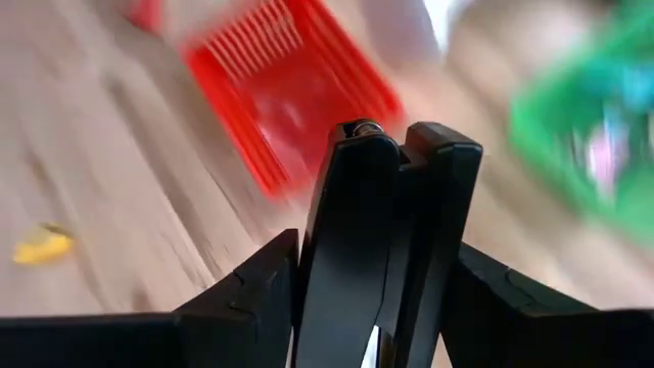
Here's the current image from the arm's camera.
**Question:** Estimate how far from the lens point (416, 189) is. (Unit: inches) Answer in JSON.
**Answer:** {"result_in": 2.9}

**Question:** Estimate how far from the lens the stapler at pixel (383, 184) is. (Unit: inches) Answer in JSON.
**Answer:** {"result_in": 2.8}

**Question:** Estimate how far from the lens point (438, 47) is. (Unit: inches) Answer in JSON.
**Answer:** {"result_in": 10.8}

**Question:** Estimate how far from the lens point (471, 48) is. (Unit: inches) Answer in JSON.
**Answer:** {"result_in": 10.6}

